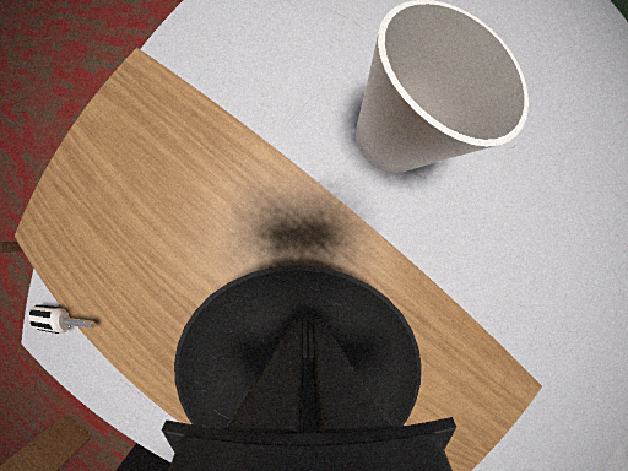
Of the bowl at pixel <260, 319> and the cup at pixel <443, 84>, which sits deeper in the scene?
The bowl.
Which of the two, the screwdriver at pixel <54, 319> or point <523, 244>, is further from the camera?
Point <523, 244>.
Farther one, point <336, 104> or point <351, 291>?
Point <336, 104>.
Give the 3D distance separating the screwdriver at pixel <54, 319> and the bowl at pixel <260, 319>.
Roughly 18.9 cm.
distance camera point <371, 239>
Roughly 21.0 cm.
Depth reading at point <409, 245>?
Roughly 21.3 cm.
